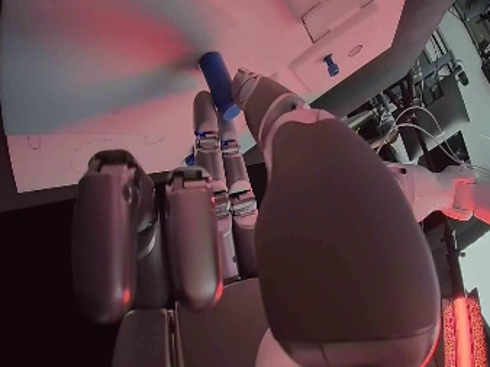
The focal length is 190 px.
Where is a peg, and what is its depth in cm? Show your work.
Position in the image: (218, 81)
Opposite edges: (207, 52), (233, 118)
Apparent size = sqrt((233 - 207)^2 + (118 - 52)^2) = 71 px
Actual size ≈ 4.7 cm
Depth = focal length * actual size / apparent size = 190 * 4.7 / 71 = 12.6 cm
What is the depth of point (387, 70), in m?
0.437
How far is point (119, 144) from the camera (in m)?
0.161
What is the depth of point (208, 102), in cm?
12.7
